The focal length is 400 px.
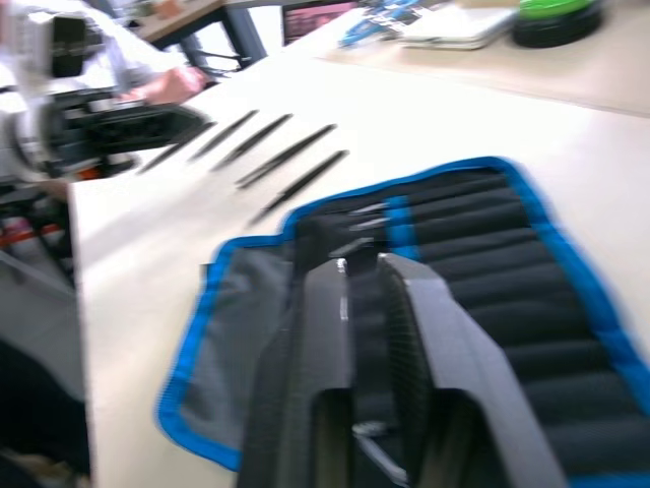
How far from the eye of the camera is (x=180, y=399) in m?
0.209

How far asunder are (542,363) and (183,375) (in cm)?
17.9

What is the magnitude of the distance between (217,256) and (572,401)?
22.6 centimetres

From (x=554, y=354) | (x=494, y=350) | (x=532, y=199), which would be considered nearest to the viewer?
(x=494, y=350)

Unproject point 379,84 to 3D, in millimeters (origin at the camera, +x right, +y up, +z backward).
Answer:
(60, 172, -437)

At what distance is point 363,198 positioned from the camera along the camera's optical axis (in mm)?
289

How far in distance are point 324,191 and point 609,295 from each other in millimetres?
206

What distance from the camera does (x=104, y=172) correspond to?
1.145 ft

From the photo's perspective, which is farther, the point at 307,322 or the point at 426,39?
the point at 426,39

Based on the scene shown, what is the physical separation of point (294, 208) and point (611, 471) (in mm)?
248

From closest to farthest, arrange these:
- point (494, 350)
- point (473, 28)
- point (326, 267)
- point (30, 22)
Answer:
point (494, 350)
point (326, 267)
point (30, 22)
point (473, 28)

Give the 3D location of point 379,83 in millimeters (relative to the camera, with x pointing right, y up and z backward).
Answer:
(60, 174, -440)

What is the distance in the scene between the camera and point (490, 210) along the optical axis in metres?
0.227

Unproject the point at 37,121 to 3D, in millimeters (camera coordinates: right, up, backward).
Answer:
(-232, 97, -317)

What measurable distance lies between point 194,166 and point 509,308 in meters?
0.378

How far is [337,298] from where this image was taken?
0.238 feet

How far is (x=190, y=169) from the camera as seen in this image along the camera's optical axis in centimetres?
45.3

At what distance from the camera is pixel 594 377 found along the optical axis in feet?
0.483

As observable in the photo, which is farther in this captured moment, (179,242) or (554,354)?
(179,242)

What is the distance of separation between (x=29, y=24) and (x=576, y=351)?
16.53 inches

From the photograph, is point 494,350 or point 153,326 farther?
point 153,326

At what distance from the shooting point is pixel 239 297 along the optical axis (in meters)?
0.253

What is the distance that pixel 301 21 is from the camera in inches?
36.11
